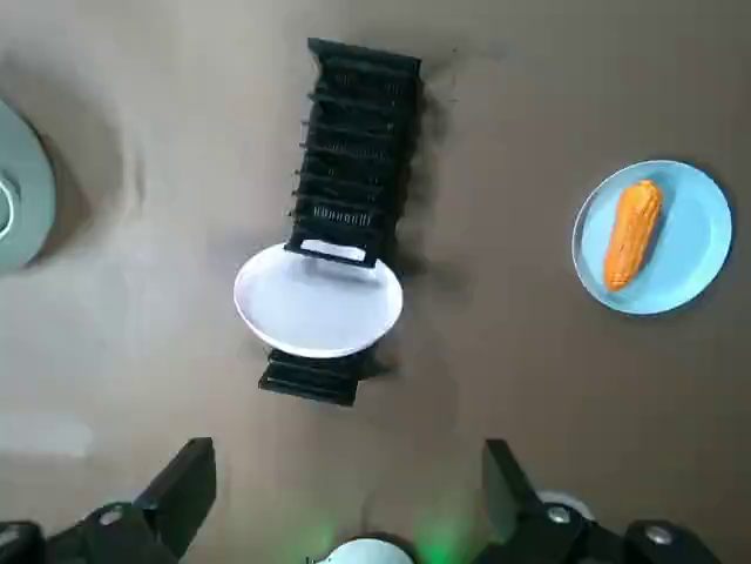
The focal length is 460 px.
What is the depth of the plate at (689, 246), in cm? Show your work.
Actual span ≈ 18.3 cm
Opposite edges: (619, 172), (684, 302)
Apparent span = √((684 - 619)² + (302 - 172)²) = 145 px
Depth = focal length × actual span / apparent span = 460 × 18.3 / 145 = 58.1 cm
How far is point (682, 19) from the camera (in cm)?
50.5
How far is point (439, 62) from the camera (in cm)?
53.0
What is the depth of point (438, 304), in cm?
59.5
